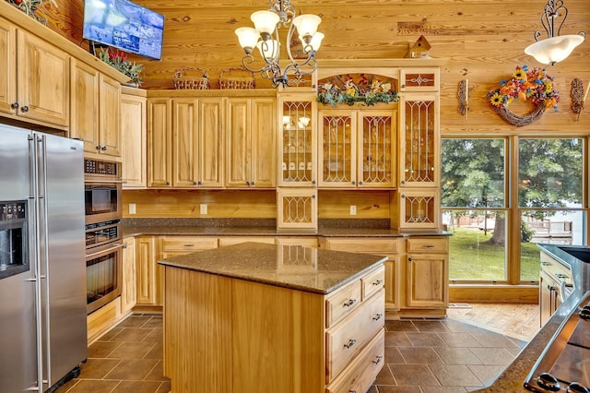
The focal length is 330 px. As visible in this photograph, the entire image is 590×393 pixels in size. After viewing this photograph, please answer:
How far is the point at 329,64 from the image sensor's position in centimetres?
370

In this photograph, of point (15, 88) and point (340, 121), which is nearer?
point (15, 88)

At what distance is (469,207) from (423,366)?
7.57ft

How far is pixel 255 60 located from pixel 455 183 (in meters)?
2.96

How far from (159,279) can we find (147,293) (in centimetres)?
20

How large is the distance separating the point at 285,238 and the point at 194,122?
66.8 inches

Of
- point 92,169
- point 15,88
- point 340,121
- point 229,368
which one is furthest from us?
point 340,121

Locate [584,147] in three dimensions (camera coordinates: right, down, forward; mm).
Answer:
(3551, -604, 4066)

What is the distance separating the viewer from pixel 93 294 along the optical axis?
281 centimetres

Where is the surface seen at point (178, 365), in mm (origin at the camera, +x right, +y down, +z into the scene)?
(-686, 995, 1953)

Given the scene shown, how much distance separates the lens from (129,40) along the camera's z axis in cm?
373

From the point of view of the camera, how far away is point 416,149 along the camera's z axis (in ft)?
12.3

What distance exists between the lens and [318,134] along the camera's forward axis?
12.5 ft

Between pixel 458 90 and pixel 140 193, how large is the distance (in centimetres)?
413

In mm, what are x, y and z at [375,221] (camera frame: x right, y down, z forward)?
(997, 313, 4105)

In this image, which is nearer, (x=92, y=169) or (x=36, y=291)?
(x=36, y=291)

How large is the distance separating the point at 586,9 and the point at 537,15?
1.93 feet

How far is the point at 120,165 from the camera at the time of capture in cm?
326

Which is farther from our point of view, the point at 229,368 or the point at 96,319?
the point at 96,319

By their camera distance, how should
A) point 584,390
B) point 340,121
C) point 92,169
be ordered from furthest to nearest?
point 340,121 > point 92,169 > point 584,390

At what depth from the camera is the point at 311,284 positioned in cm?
159

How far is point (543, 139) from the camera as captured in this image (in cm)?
411

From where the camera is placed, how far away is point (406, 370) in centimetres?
252
